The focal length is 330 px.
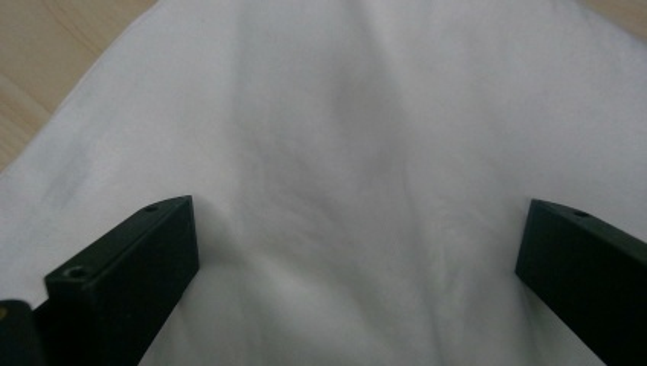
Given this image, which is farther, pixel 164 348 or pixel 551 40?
pixel 551 40

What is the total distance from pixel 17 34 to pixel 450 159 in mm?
177

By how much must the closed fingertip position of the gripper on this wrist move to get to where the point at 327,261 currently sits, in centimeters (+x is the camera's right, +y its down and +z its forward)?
(-0.8, 1.8, -0.8)

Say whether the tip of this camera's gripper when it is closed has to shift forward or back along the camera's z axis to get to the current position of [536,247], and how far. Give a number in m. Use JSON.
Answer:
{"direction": "back", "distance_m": 0.030}

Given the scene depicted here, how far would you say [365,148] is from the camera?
0.115 metres

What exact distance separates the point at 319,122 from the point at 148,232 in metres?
0.069

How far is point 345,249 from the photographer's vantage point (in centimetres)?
10.5

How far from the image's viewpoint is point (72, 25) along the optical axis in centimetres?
13.5

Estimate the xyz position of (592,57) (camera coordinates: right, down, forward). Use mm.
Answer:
(101, -47, 123)

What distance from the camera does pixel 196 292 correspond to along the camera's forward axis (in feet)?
0.338

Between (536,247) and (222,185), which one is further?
(222,185)

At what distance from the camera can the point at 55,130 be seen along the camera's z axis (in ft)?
0.398

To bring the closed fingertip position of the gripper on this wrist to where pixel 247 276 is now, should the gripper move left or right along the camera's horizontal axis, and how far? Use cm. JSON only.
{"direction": "left", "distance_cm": 3.2}

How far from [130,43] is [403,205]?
0.123 metres

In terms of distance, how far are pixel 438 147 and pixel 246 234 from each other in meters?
0.071

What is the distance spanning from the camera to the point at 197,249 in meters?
0.104

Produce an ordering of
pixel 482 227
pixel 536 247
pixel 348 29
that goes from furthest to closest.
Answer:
pixel 348 29 > pixel 482 227 > pixel 536 247

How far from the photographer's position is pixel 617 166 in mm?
110

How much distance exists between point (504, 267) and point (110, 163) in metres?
0.136

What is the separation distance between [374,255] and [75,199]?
4.06 inches

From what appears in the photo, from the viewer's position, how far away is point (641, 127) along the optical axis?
11.4cm

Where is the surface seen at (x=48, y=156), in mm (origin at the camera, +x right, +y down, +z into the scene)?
(-99, -10, 118)

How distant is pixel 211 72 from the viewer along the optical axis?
127mm

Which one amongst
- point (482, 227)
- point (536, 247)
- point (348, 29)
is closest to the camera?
point (536, 247)

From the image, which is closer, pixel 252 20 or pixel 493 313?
pixel 493 313

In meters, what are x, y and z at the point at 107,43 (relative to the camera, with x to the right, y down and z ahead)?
(-0.087, -0.056, 0.132)

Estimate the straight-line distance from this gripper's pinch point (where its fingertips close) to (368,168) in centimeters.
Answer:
1.3
